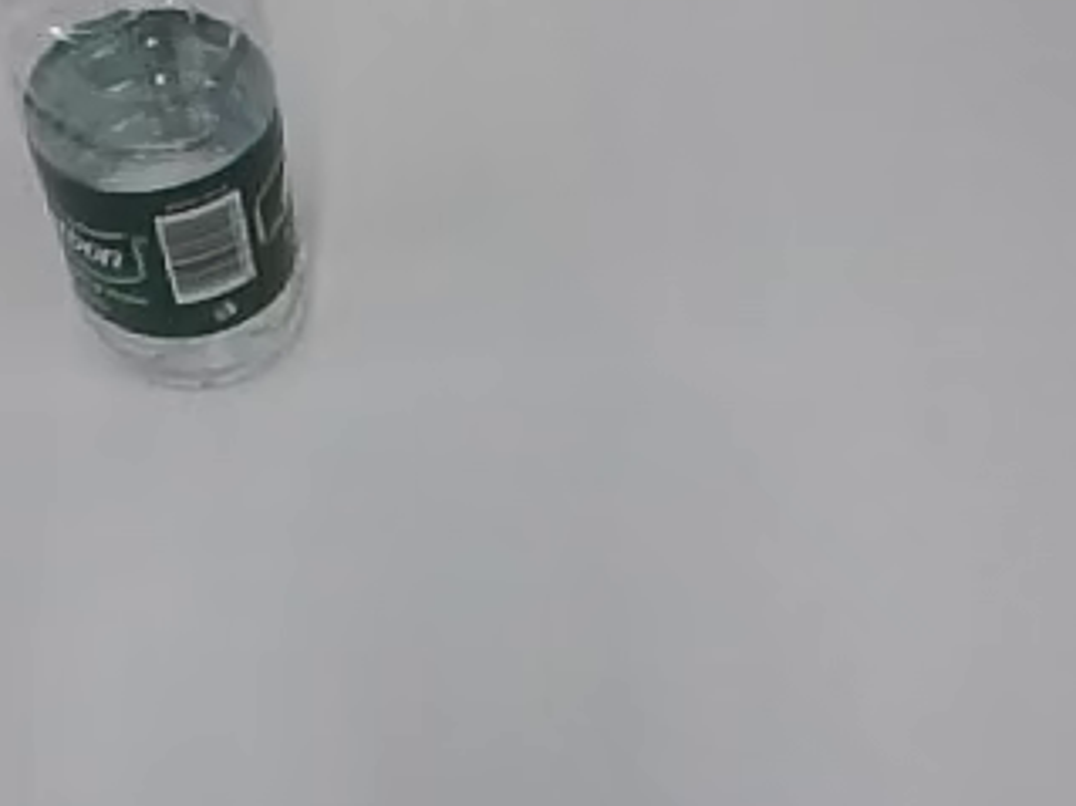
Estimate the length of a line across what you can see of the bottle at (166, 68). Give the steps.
True size ≈ 5.5 cm
Edges: (23, 104), (272, 42)
Apparent size = √((272 − 23)² + (104 − 42)²) = 257 px
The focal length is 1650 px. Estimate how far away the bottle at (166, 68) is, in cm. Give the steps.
Depth = focal length × true size / apparent size = 1650 × 5.5 / 257 = 35.3 cm
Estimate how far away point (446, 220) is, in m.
0.476
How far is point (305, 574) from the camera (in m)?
0.408
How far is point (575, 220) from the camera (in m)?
0.477
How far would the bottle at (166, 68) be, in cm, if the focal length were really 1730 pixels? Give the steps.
Depth = focal length × true size / apparent size = 1730 × 5.5 / 257 = 37.0 cm
